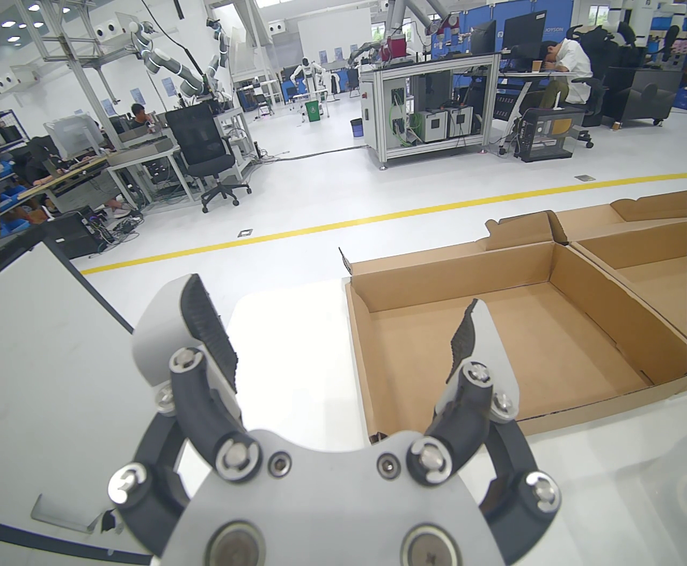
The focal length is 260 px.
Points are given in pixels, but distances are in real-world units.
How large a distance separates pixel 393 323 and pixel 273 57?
7.225 m

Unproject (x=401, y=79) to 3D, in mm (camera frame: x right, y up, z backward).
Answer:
(676, 2112, -2510)

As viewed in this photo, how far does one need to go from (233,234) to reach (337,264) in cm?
115.3

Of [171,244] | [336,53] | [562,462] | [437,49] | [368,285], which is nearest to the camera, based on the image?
[562,462]

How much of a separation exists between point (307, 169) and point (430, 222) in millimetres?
2038

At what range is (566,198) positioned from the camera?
73.72 inches

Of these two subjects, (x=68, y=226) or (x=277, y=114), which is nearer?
(x=68, y=226)

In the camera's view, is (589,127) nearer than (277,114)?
Yes

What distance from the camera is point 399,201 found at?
7.359 ft

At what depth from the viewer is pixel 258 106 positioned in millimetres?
5809

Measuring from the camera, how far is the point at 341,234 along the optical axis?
6.527 feet

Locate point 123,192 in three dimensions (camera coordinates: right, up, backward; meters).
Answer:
(-2.653, 1.189, -3.080)

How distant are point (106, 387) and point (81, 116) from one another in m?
4.184

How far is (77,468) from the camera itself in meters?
0.356

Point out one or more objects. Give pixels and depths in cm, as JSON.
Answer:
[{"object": "cardboard box", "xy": [558, 343], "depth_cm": 30.7}]

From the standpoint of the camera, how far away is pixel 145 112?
12.183ft

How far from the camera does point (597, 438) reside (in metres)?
0.225

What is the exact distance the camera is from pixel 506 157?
261.9 cm
